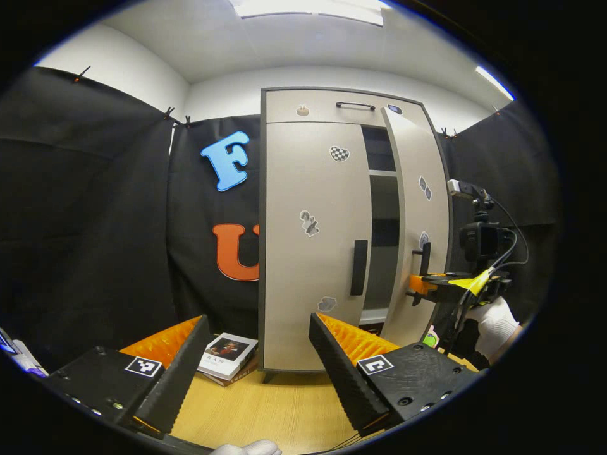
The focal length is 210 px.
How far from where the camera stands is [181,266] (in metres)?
0.825

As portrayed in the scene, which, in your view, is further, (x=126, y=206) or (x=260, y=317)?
(x=126, y=206)

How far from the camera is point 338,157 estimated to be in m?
0.456

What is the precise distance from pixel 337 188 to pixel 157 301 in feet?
2.984

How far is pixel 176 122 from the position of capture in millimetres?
808

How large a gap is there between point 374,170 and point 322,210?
0.186 meters

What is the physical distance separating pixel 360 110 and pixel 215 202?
0.735 metres

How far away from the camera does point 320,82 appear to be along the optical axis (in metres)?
1.151

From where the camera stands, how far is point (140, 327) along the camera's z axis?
557 millimetres

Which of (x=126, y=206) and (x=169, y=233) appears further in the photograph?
(x=169, y=233)

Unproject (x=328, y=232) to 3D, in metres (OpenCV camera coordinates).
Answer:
(0.057, 0.012, 0.456)

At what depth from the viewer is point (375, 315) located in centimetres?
52.6

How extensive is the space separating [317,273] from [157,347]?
1.325ft

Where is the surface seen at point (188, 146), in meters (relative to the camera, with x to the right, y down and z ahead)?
(-0.570, -0.484, 0.840)

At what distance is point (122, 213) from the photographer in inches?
21.37

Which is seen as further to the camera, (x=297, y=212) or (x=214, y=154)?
(x=214, y=154)

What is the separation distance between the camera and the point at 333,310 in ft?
1.520
